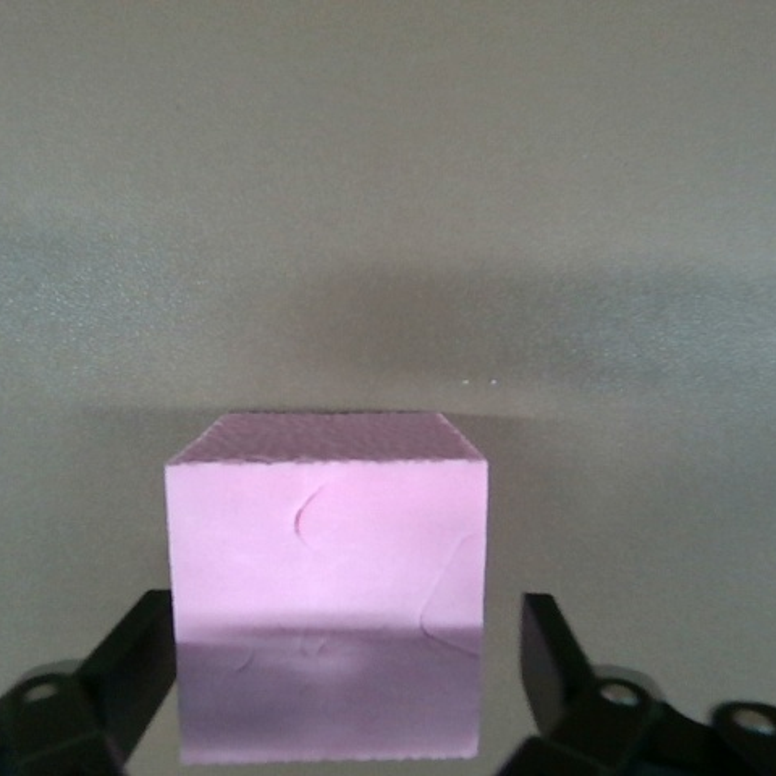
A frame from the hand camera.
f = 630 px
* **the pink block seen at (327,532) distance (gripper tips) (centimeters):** 6
